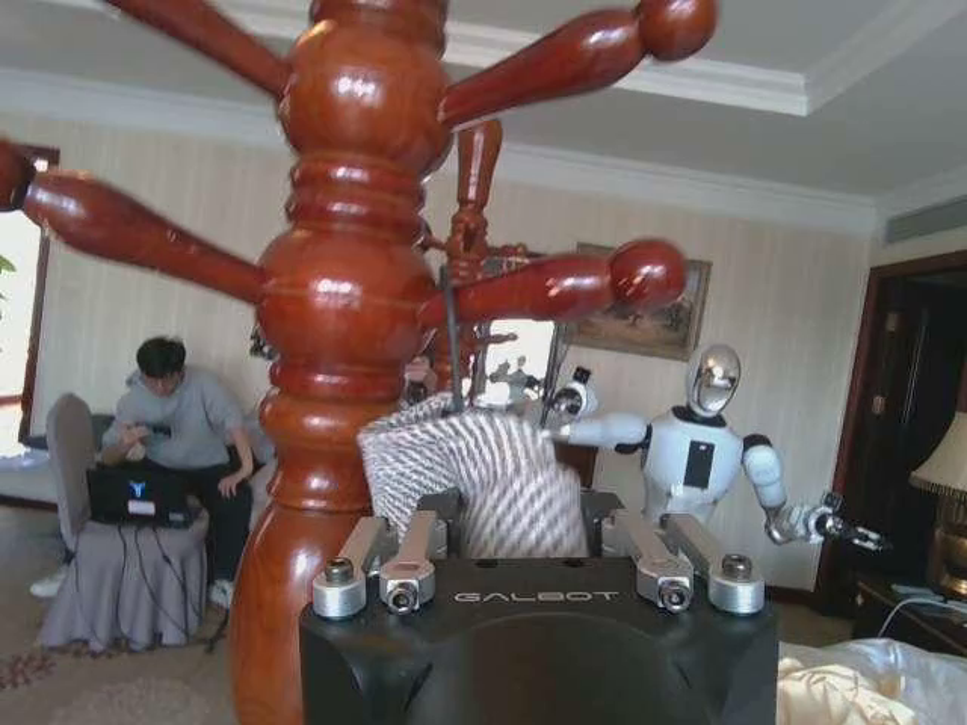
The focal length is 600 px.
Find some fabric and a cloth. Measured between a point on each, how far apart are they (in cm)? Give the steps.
Fabric: at (136, 585), depth ≈ 223.1 cm
Cloth: at (200, 414), depth ≈ 284.8 cm
Difference across the image ≈ 60.3 cm
Depth difference = 284.8 - 223.1 = 61.7 cm
Total distance = √(difference across the image² + depth difference²) = √(60.3² + 61.7²) = 86.3 cm
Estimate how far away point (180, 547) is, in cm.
231.5
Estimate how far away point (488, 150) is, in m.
1.14
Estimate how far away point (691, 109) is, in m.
2.66
